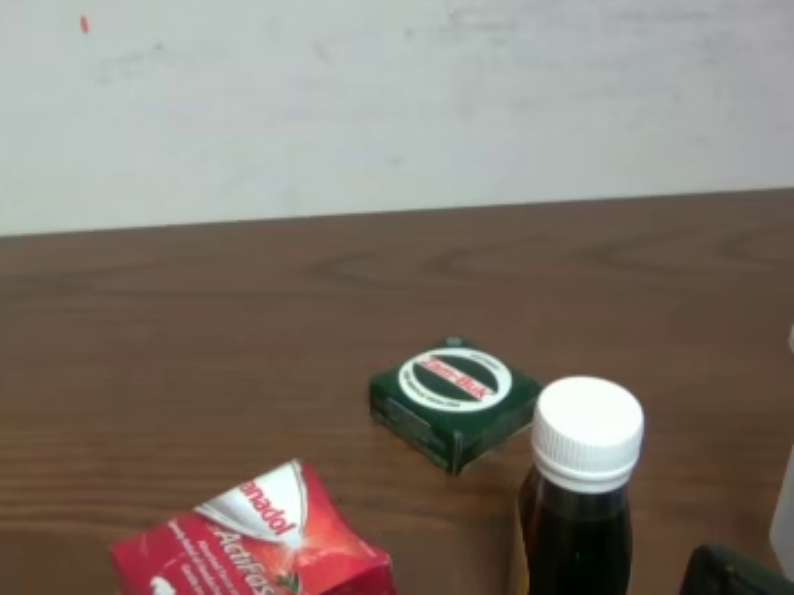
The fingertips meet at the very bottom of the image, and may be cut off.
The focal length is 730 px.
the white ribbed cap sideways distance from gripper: right 7.8 centimeters
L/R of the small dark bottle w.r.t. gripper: right
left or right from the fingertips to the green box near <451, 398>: right
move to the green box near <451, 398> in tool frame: right 6.7 centimeters, then down 11.5 centimeters, then forward 23.5 centimeters
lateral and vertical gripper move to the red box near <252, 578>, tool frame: left 2.2 centimeters, then down 12.4 centimeters
